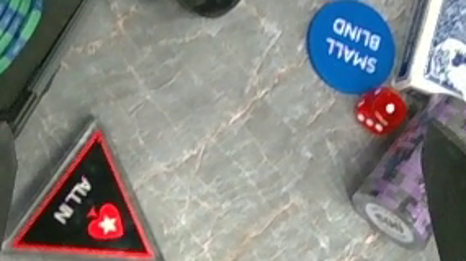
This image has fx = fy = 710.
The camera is 308 mm above the work surface.
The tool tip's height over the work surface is 167 mm.
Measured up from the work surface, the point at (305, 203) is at 0 mm.
